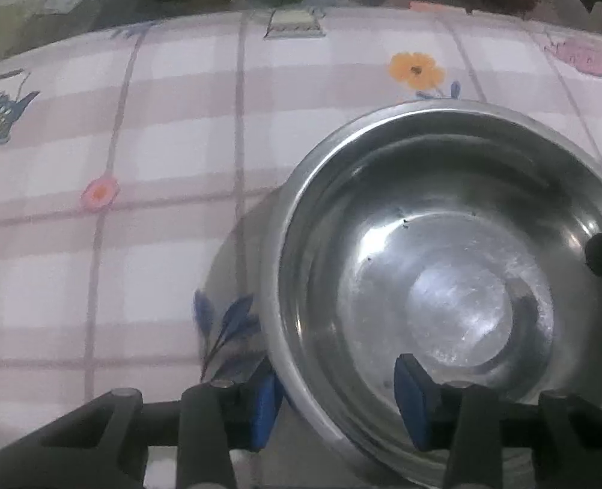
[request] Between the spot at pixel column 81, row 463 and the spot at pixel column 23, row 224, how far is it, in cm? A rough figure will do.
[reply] 20cm.
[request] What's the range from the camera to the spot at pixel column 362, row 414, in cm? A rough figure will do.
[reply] 15cm.
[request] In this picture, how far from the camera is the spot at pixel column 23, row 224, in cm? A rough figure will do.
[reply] 22cm.
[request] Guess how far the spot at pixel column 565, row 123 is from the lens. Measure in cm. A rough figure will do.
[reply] 25cm.
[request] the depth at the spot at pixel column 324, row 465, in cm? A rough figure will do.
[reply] 17cm.
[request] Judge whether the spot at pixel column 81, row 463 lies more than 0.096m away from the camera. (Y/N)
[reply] N.
